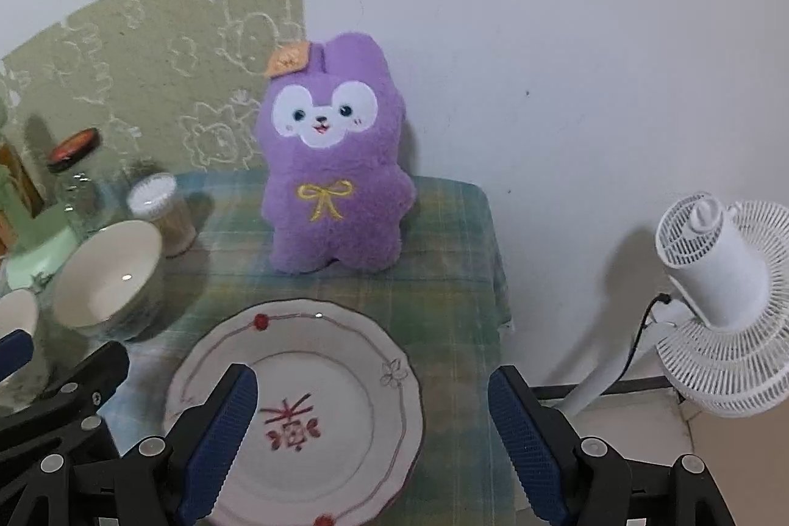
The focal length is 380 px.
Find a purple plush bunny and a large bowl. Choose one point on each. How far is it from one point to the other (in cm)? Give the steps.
Purple plush bunny: at (331, 171), depth ≈ 29.2 cm
Large bowl: at (105, 275), depth ≈ 30.0 cm
Gap in the image plane ≈ 24.2 cm
Depth gap = 30.0 − 29.2 = 0.8 cm
Distance = √(gap in the image plane² + depth gap²) = √(24.2² + 0.8²) = 24.2 cm
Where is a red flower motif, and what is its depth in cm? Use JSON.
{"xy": [261, 323], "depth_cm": 27.3}
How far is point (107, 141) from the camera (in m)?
0.411
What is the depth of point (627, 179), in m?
0.401
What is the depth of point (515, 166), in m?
0.415
